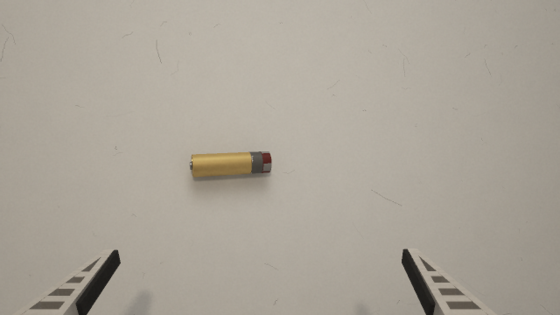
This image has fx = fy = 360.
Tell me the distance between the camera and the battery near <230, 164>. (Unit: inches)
8.9 in.
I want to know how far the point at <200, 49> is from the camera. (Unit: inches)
10.1 in.
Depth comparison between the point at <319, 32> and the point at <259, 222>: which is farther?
The point at <319, 32>.
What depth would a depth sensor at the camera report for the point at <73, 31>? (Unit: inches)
9.3 in.
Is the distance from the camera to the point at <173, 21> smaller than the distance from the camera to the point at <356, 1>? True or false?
True.
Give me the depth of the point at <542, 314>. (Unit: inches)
10.9 in.
